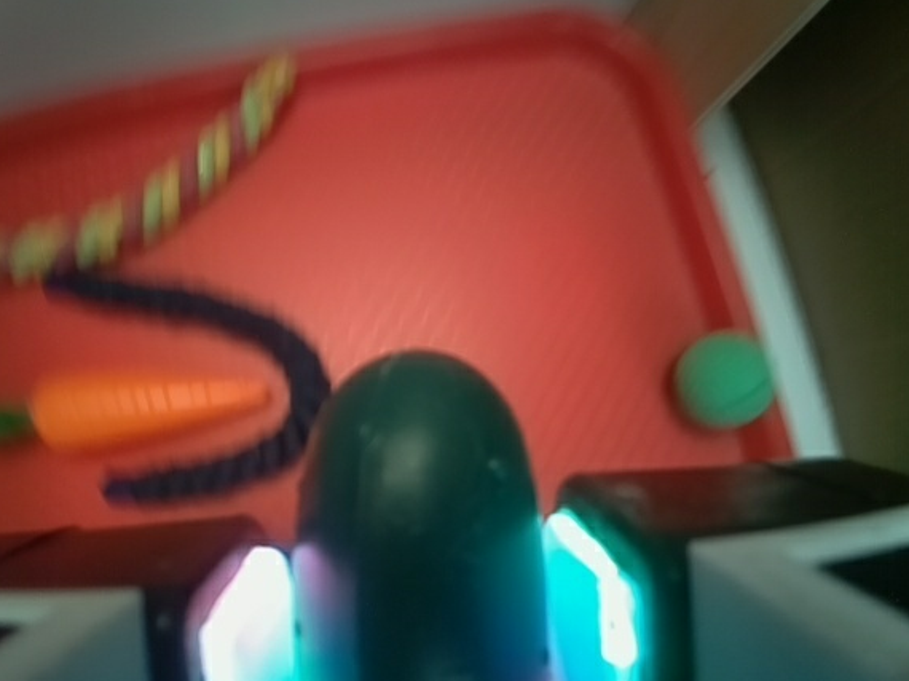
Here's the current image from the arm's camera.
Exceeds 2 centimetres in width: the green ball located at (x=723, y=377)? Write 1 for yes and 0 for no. 1
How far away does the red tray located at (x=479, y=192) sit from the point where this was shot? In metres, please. 0.248 metres
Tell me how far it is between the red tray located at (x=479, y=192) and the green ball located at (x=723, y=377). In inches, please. 5.4 inches
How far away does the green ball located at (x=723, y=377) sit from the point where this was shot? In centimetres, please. 21.7 centimetres
